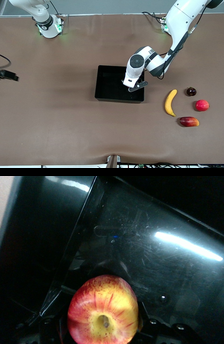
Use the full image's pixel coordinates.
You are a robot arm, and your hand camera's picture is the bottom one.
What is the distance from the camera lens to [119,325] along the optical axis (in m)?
0.119

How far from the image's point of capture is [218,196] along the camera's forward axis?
0.106 meters

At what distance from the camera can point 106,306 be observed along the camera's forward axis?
0.380 ft

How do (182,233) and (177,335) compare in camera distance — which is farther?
(182,233)

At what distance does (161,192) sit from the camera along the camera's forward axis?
14.1cm

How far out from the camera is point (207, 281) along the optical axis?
180 mm

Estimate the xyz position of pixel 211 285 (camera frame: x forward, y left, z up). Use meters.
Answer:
(0.181, -0.133, -0.032)

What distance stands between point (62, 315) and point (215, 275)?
193mm

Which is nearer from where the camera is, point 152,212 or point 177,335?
point 177,335

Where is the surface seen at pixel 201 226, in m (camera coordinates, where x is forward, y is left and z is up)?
(0.165, -0.109, 0.043)

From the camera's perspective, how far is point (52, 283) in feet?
0.618

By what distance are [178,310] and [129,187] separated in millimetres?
177

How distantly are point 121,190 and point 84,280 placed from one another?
12.4cm

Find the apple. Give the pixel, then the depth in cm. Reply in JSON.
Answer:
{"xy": [102, 314], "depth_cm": 12.0}

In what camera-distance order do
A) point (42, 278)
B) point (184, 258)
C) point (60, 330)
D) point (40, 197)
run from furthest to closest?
point (184, 258)
point (42, 278)
point (60, 330)
point (40, 197)

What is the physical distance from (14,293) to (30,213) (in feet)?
0.233

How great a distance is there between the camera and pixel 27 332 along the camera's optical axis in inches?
4.12

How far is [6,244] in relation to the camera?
0.083 metres
